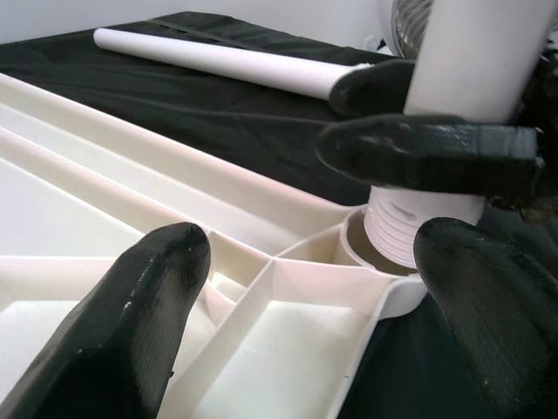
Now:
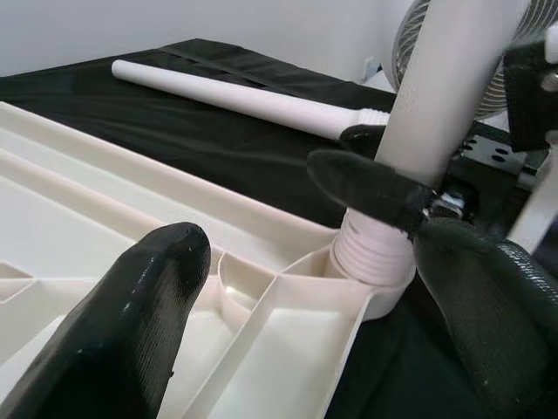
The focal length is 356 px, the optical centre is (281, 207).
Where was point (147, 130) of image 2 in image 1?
[129, 95]
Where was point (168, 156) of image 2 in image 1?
[150, 119]
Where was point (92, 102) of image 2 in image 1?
[72, 70]
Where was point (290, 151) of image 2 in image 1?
[282, 112]
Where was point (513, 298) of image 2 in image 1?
on the gripper
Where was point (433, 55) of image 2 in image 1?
out of view
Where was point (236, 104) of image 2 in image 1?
[225, 68]
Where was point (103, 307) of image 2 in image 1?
on the gripper
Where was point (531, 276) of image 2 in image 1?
on the gripper
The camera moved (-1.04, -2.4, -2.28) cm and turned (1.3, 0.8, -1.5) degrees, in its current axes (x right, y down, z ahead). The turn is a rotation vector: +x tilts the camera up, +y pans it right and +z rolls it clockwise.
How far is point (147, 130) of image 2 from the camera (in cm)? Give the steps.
Match in image 1: (129, 95)
Lens distortion: small
Corrected for the turn = (129, 95) rotated by (-1.3, -0.8, 1.5) degrees = (127, 99)
Disparity in y = 99 - 130 = -31 px
Pixels from centre = 99 - 207 = -108 px
Depth = (focal length * move down - pixels from centre * move ahead) / disparity = (356 * (-2.4) - (-108) * (-2.28)) / (-31) = (-854.4 - 246.24) / (-31) = -1100.64 / (-31) = 35.5 cm
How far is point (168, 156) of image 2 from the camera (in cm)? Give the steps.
Match in image 1: (150, 119)
Lens distortion: small
Corrected for the turn = (150, 119) rotated by (-1.3, -0.8, 1.5) degrees = (147, 124)
Disparity in y = 124 - 156 = -32 px
Pixels from centre = 124 - 207 = -83 px
Depth = (focal length * move down - pixels from centre * move ahead) / disparity = (356 * (-2.4) - (-83) * (-2.28)) / (-32) = (-854.4 - 189.24) / (-32) = -1043.64 / (-32) = 32.6 cm
